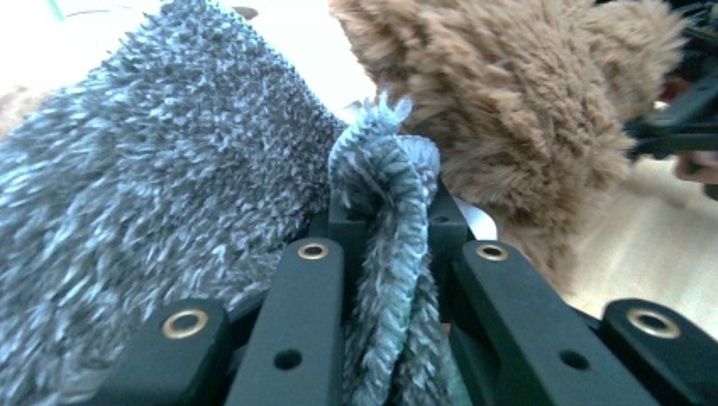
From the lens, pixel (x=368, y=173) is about 88 mm away.
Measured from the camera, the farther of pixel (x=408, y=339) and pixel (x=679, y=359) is pixel (x=408, y=339).
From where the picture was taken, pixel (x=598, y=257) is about 220 mm away.
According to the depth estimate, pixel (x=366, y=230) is 89 mm from the camera.
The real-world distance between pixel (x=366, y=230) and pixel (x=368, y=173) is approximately 14 mm.
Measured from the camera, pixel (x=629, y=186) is 265 mm away.
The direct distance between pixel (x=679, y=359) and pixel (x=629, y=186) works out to 263 mm.
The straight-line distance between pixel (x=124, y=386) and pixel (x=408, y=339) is 49 mm.
